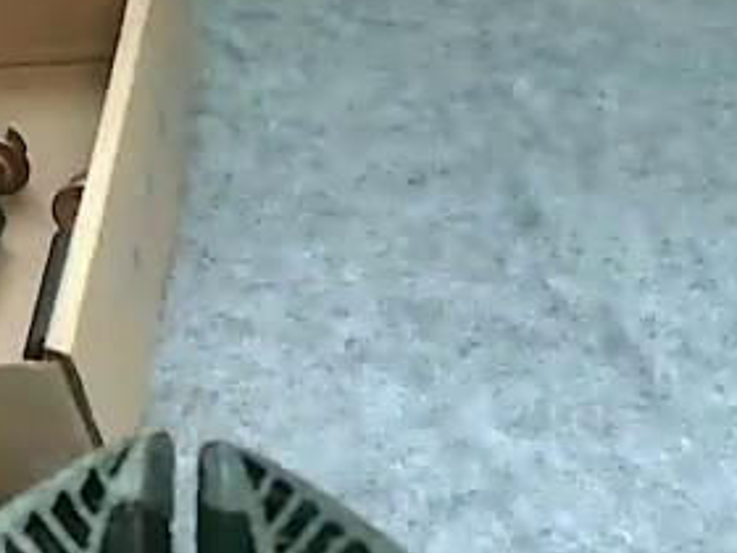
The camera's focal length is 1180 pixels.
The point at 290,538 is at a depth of 11.0 cm.
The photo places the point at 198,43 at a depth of 34.1 cm.
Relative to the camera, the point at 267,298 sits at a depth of 27.1 cm.
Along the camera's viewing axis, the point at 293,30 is 34.3 cm out.
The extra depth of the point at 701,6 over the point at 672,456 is 10.3 cm.
